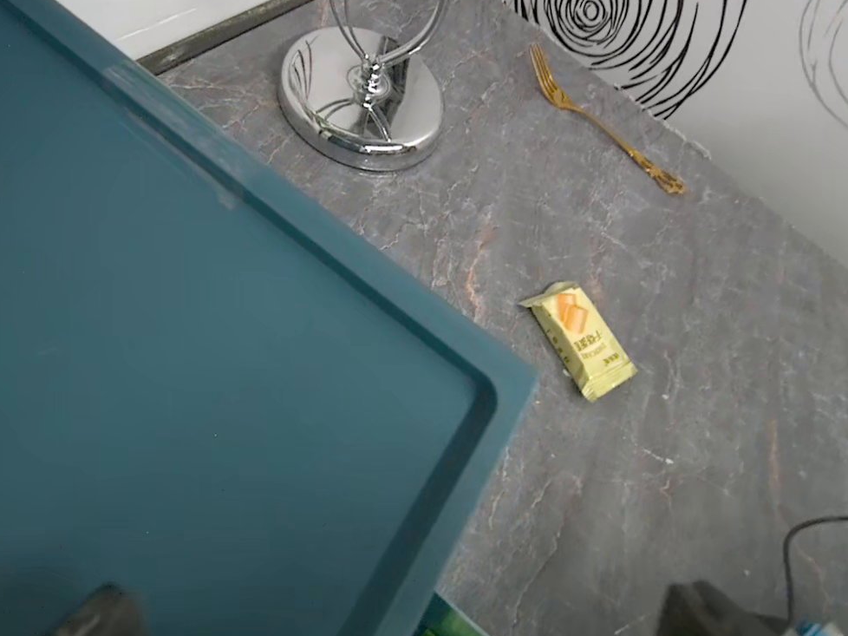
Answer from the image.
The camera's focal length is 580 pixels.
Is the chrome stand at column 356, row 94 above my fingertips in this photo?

Yes.

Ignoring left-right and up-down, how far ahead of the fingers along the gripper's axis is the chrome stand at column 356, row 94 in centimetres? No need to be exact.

44 centimeters.

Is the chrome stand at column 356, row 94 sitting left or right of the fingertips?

Left.

